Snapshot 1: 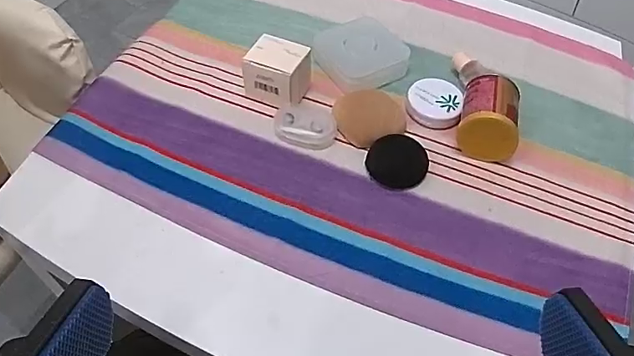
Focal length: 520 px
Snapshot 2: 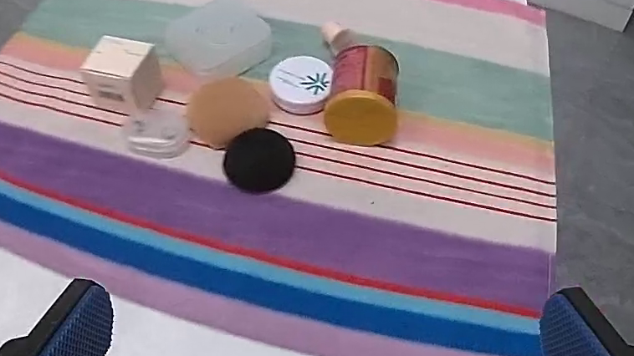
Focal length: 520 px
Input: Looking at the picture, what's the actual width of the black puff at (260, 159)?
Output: 5.7 cm
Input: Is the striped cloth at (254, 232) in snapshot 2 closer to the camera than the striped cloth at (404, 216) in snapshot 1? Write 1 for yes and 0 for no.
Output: 1
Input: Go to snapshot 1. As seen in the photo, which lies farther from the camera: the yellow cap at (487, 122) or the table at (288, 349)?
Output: the yellow cap
